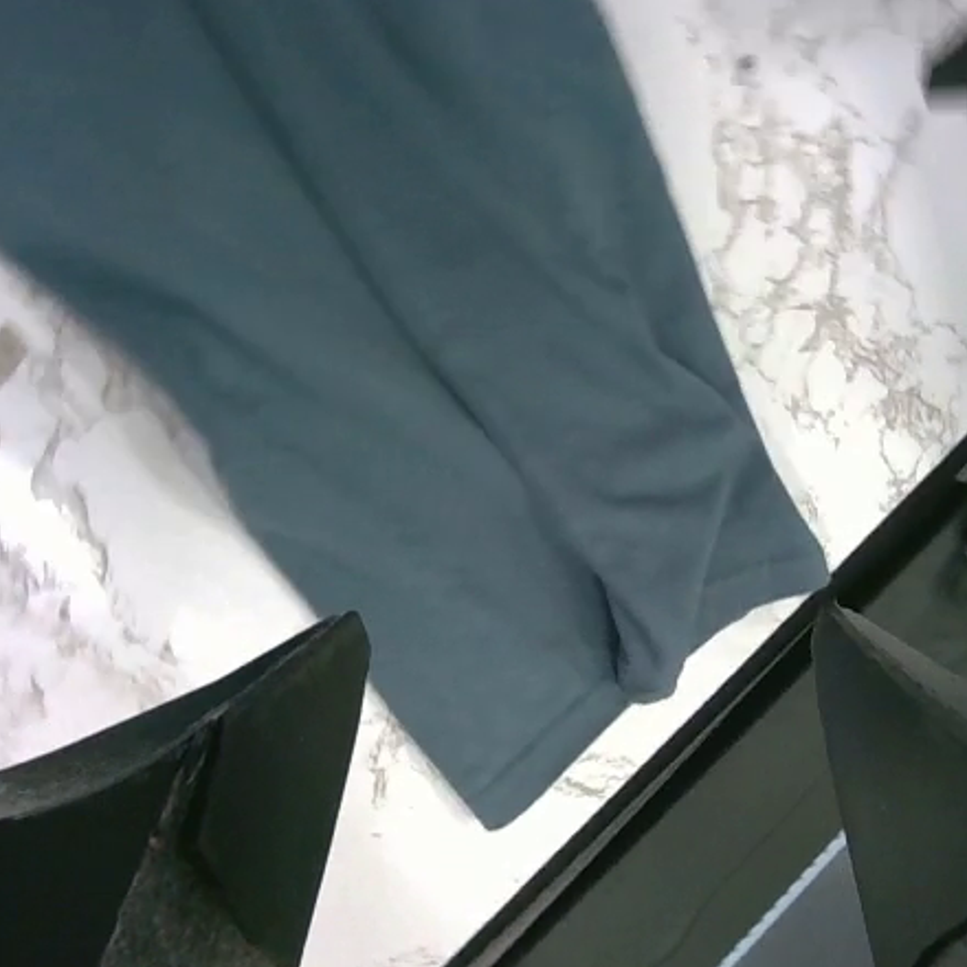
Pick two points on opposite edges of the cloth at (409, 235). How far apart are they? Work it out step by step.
Real size ≈ 19.0 cm
Endpoints: (193, 425), (614, 56)
Size in the image = √((614 - 193)² + (425 - 56)²) = 560 px
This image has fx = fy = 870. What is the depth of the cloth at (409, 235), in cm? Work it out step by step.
Distance = focal length × real size / size in the image = 870 × 19.0 / 560 = 29.5 cm
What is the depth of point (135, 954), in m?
0.076
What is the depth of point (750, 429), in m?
0.365
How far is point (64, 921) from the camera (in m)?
0.066
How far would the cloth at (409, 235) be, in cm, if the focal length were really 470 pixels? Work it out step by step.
Distance = focal length × real size / size in the image = 470 × 19.0 / 560 = 15.9 cm
